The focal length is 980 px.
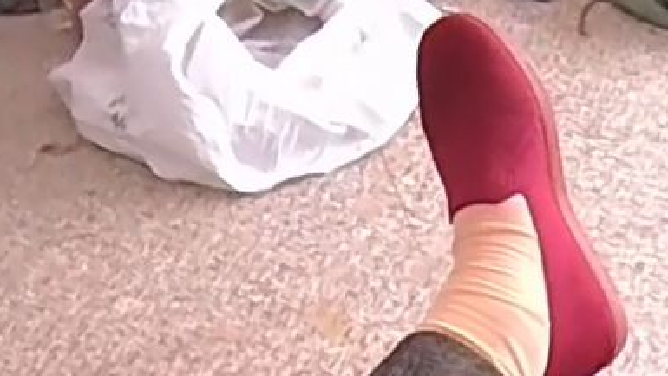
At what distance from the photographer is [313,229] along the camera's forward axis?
4.230 feet

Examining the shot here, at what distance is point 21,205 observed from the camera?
137.0cm

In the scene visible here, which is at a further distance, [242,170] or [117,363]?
[242,170]

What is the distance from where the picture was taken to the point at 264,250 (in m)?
1.266

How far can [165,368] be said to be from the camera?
44.63 inches

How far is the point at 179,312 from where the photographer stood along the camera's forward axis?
1197 millimetres

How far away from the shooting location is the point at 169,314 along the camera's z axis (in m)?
1.197

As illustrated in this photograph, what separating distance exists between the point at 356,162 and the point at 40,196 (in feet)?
1.447

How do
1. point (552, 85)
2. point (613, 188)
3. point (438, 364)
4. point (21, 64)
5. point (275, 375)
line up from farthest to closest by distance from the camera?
1. point (21, 64)
2. point (552, 85)
3. point (613, 188)
4. point (275, 375)
5. point (438, 364)

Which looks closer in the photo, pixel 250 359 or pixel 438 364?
pixel 438 364

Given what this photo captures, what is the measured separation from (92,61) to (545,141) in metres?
0.952

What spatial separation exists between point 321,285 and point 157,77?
37.7 cm

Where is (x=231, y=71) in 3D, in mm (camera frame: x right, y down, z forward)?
(-143, -163, 1379)

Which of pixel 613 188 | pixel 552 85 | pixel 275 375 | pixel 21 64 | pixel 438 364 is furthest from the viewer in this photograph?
pixel 21 64

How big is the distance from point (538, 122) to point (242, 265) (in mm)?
710

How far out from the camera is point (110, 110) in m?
1.380

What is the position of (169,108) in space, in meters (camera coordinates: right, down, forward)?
(-0.224, -0.109, 1.347)

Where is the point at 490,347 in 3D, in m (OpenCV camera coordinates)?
(0.088, 0.090, 0.549)

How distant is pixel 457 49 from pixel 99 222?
0.843 m

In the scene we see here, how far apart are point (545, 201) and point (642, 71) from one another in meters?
0.960

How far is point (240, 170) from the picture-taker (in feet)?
4.429

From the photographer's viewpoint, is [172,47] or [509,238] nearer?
[509,238]

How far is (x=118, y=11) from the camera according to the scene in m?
1.407
